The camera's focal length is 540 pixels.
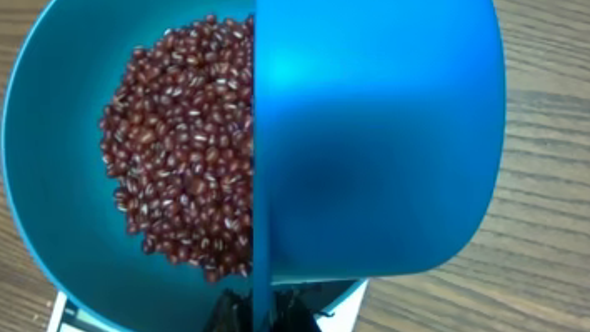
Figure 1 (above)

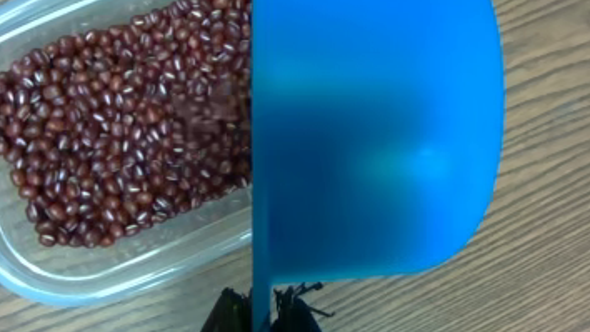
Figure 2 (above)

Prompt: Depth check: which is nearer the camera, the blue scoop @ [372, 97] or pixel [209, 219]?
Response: The blue scoop @ [372, 97].

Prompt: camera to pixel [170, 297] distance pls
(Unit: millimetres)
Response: Around 277 mm.

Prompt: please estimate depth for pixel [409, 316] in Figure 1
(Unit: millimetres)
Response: Around 294 mm.

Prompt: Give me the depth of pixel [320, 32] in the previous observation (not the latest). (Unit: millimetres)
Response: Around 89 mm.

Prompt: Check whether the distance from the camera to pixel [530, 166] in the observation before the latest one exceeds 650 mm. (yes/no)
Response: No.

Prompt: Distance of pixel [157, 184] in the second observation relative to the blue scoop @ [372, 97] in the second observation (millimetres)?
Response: Around 167 mm.

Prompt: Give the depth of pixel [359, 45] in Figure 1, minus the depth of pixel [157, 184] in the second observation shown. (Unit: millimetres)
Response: -150 mm.

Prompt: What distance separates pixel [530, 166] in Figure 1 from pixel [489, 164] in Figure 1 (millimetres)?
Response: Around 217 mm.

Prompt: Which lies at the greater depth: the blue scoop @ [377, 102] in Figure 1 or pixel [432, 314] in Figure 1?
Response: Pixel [432, 314] in Figure 1.

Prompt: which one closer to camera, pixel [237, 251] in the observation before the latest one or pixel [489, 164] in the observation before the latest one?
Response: Pixel [489, 164] in the observation before the latest one.

